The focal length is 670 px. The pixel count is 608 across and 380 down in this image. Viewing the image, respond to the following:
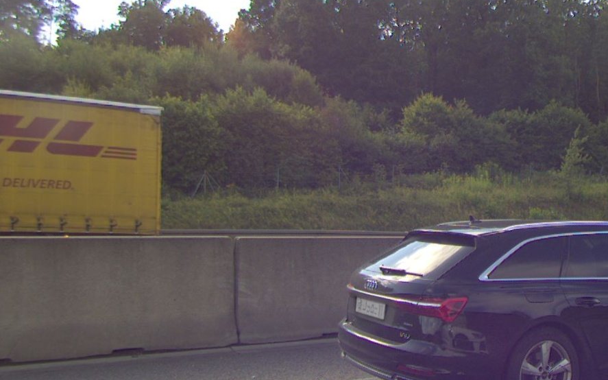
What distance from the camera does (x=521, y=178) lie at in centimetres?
4227

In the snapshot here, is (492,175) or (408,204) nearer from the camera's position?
(408,204)

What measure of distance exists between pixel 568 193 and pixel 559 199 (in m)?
1.41

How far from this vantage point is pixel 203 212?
61.2ft

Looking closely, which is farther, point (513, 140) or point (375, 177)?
point (513, 140)

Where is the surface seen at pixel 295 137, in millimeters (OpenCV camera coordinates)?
(-348, -2961, 40436)

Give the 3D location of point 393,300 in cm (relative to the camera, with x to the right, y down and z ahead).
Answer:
(62, 73, 461)

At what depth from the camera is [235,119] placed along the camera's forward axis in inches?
1556

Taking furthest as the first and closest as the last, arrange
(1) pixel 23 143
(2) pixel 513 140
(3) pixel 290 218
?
(2) pixel 513 140
(3) pixel 290 218
(1) pixel 23 143

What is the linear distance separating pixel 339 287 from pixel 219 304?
10.1 feet

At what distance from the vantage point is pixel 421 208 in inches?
1343

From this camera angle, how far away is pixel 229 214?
29788mm

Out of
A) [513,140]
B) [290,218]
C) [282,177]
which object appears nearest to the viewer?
[290,218]

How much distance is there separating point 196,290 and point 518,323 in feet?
13.1

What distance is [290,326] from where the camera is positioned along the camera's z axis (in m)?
7.99

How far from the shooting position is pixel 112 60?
60093 millimetres

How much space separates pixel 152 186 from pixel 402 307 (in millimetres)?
14413

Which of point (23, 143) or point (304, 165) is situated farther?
point (304, 165)

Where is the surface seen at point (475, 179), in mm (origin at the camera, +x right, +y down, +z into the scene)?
(10301, -651, 39631)

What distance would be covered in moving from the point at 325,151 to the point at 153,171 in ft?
79.2

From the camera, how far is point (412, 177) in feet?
136

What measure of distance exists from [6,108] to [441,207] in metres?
22.5

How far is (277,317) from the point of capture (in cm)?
798
